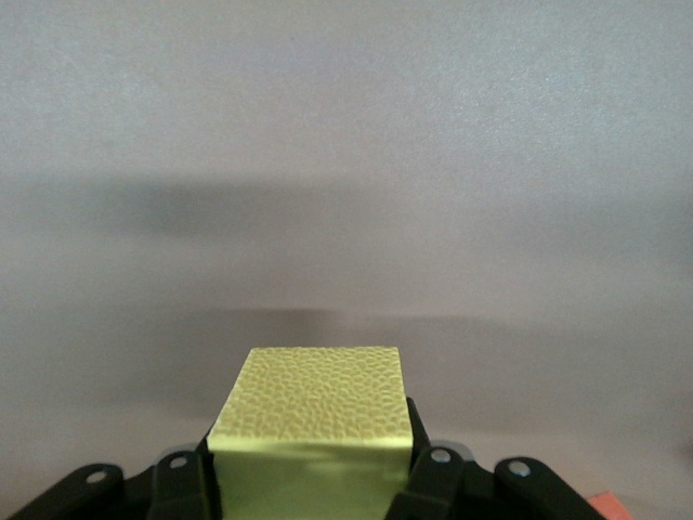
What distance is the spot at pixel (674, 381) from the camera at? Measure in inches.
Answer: approx. 9.7in
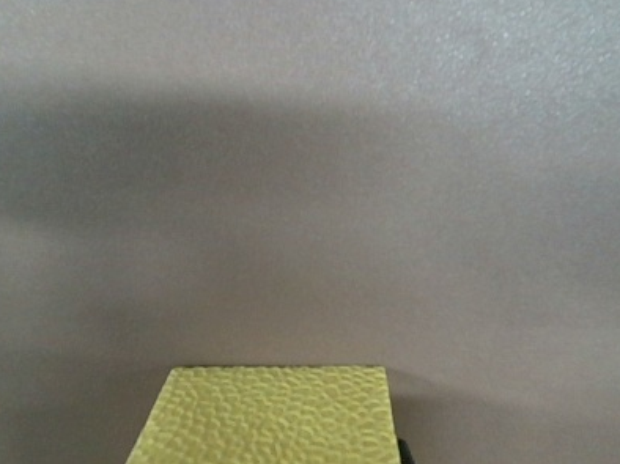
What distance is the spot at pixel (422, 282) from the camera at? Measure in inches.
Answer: approx. 6.3in
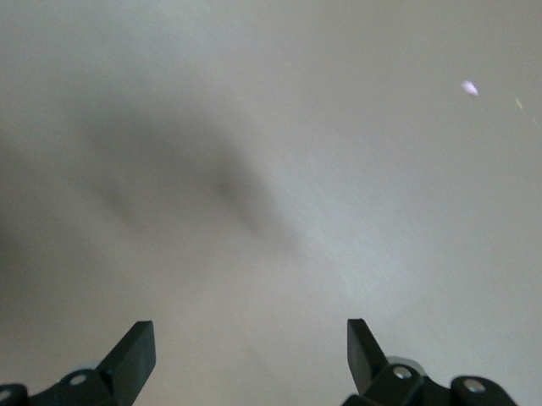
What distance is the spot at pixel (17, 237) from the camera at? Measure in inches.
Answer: approx. 10.5in
